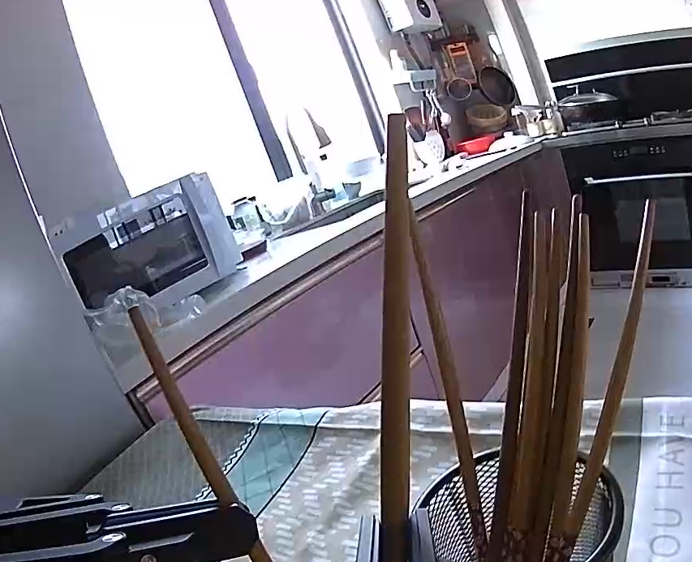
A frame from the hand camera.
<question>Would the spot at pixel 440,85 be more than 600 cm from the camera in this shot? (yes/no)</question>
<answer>no</answer>
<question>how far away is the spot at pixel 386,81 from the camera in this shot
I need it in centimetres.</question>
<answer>roughly 234.2 cm</answer>
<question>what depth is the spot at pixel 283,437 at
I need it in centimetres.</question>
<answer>roughly 47.6 cm</answer>
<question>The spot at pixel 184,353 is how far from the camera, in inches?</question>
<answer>roughly 31.9 in</answer>
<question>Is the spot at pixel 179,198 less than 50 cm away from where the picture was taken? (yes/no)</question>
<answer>no</answer>
